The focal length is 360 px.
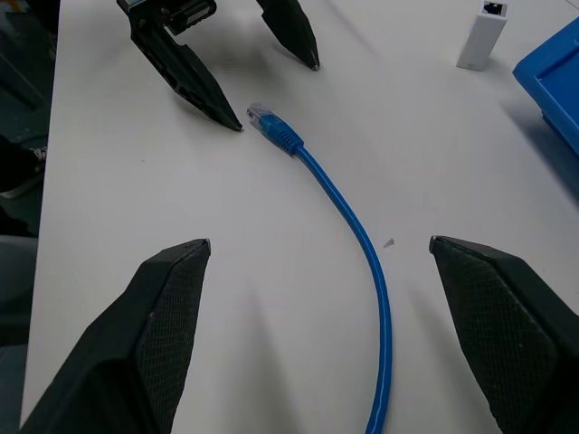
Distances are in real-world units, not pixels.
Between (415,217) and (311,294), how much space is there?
6.5 centimetres

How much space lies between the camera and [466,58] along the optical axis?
229mm

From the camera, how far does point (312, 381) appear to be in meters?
0.140

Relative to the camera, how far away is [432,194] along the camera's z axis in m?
0.183

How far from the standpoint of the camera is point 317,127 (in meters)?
0.208

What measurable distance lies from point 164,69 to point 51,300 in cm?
13.3

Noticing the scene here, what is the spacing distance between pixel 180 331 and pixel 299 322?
0.083 meters

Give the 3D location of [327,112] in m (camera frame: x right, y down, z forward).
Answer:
(0.025, -0.064, 0.215)

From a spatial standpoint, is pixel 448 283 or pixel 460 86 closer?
pixel 448 283

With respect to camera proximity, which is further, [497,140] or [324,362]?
[497,140]

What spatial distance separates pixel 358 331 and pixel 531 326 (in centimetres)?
9.3

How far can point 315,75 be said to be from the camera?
0.233 meters

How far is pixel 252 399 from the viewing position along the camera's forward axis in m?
0.136

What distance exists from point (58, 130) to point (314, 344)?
19.6cm

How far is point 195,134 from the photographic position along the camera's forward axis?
0.681 ft

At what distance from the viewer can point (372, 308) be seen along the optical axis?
0.507 ft

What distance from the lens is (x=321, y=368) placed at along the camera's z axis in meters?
0.143

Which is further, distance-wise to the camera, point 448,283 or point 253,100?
point 253,100

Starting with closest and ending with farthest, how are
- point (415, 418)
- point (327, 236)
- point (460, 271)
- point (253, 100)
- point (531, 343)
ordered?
point (531, 343) < point (460, 271) < point (415, 418) < point (327, 236) < point (253, 100)

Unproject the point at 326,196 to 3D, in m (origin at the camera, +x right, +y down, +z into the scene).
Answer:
(0.021, -0.012, 0.183)

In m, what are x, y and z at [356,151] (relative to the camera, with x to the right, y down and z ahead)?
(0.039, -0.038, 0.199)

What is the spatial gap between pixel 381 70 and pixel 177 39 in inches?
5.71

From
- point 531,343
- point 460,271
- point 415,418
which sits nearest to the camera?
point 531,343
